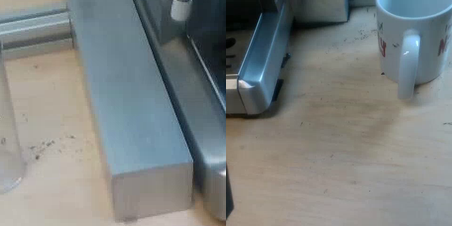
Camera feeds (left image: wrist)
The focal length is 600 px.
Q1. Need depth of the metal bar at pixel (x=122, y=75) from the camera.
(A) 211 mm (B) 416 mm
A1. (B)

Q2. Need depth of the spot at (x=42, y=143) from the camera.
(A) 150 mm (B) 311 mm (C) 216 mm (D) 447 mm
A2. (D)

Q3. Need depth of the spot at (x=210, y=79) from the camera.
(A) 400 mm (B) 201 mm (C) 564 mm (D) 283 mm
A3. (A)

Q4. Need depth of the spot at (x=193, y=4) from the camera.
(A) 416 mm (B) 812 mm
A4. (A)

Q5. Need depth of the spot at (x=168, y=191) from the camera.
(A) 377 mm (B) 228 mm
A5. (A)

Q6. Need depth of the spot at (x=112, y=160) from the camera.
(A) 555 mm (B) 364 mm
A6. (B)

